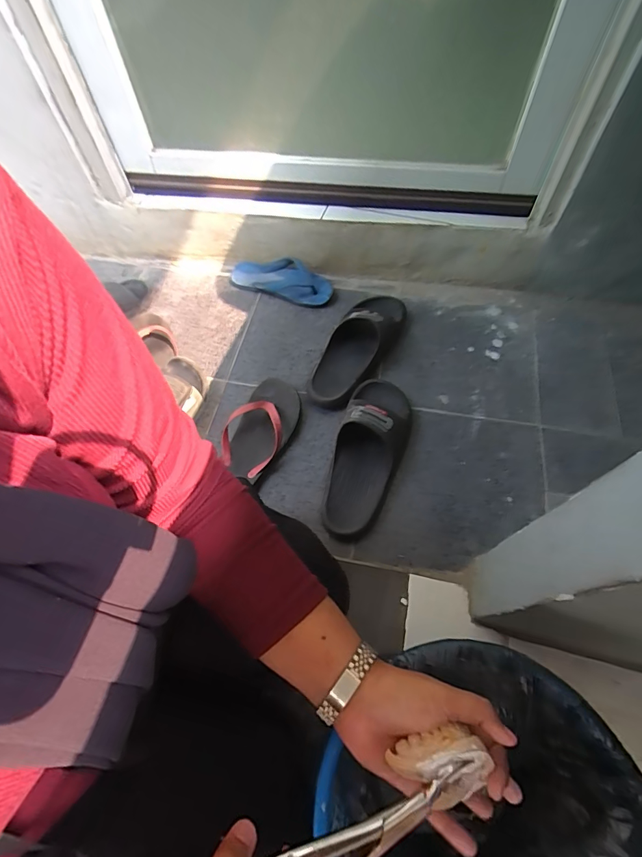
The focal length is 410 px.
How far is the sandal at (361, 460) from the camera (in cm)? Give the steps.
Opposite edges: (391, 383), (338, 541)
Real span ≈ 27.9 cm
Span in pixels = √((391 - 338)² + (541 - 383)²) = 167 px
Distance from the camera = focal length · real span / span in pixels = 410 · 27.9 / 167 = 68.5 cm
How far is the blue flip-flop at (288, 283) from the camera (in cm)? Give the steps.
Opposite edges: (236, 264), (334, 293)
Real span ≈ 23.3 cm
Span in pixels = √((334 - 236)² + (293 - 264)²) = 102 px
Distance from the camera = focal length · real span / span in pixels = 410 · 23.3 / 102 = 93.7 cm
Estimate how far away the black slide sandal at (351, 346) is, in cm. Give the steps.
Opposite edges: (394, 297), (314, 404)
Real span ≈ 26.2 cm
Span in pixels = √((394 - 314)² + (404 - 297)²) = 134 px
Distance from the camera = focal length · real span / span in pixels = 410 · 26.2 / 134 = 80.2 cm
